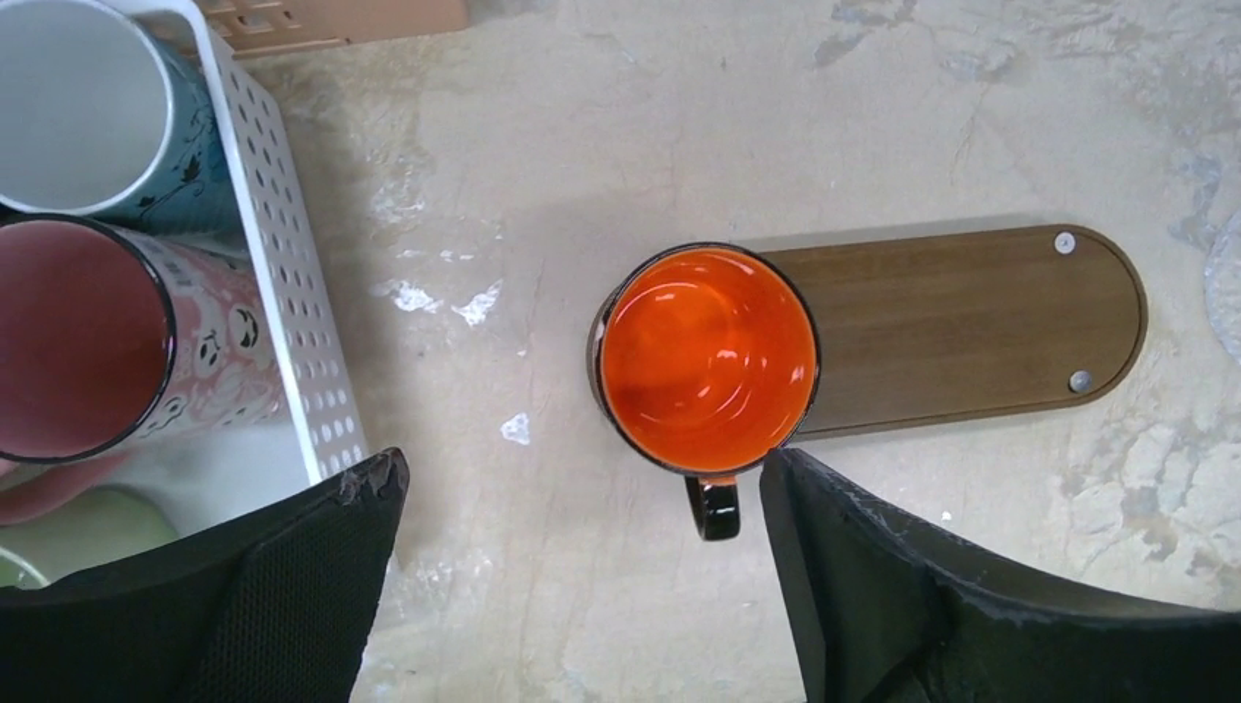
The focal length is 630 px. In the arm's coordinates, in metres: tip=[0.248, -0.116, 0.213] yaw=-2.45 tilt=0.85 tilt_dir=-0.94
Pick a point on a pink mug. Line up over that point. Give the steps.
Pink mug: pixel (135, 344)
Spot straight below the gripper: (589, 410)
Error right in the picture ≈ -0.220 m
Error up in the picture ≈ 0.034 m
Picture right, in the arm's axes = (cos(yaw), sin(yaw)) = (cos(-2.45), sin(-2.45)) = (-0.770, -0.638)
Picture up, in the arm's axes = (-sin(yaw), cos(yaw)) = (0.638, -0.770)
Move = error right · picture right + error up · picture up = -0.220 · (-0.770, -0.638) + 0.034 · (0.638, -0.770) = (0.191, 0.114) m
Goal = tip + move = (0.248, -0.116) + (0.191, 0.114) = (0.439, -0.002) m
Length of the move = √(0.191² + 0.114²) = 0.222 m
Already lined up (within 0.02 m)? 0.222 ≥ 0.02, so no
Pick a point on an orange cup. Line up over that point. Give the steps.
Orange cup: pixel (704, 343)
Spot straight below the gripper: (589, 410)
Error right in the picture ≈ 0.058 m
Error up in the picture ≈ 0.036 m
Picture right, in the arm's axes = (cos(yaw), sin(yaw)) = (cos(-2.45), sin(-2.45)) = (-0.770, -0.638)
Picture up, in the arm's axes = (-sin(yaw), cos(yaw)) = (0.638, -0.770)
Move = error right · picture right + error up · picture up = 0.058 · (-0.770, -0.638) + 0.036 · (0.638, -0.770) = (-0.022, -0.065) m
Goal = tip + move = (0.248, -0.116) + (-0.022, -0.065) = (0.226, -0.181) m
Length of the move = √((-0.022)² + (-0.065)²) = 0.069 m
Already lined up (within 0.02 m)? 0.069 ≥ 0.02, so no
